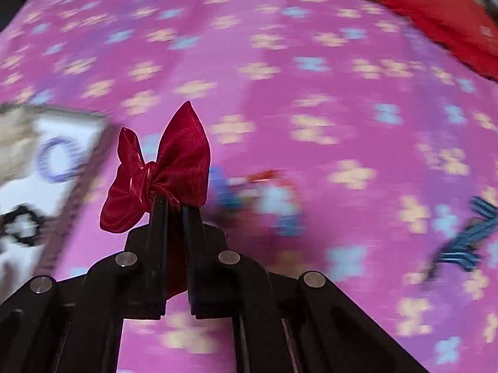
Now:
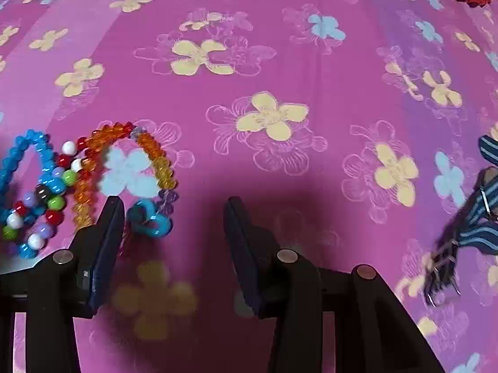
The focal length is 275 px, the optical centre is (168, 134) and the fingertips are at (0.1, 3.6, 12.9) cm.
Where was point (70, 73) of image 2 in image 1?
[222, 124]
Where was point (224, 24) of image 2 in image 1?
[328, 105]
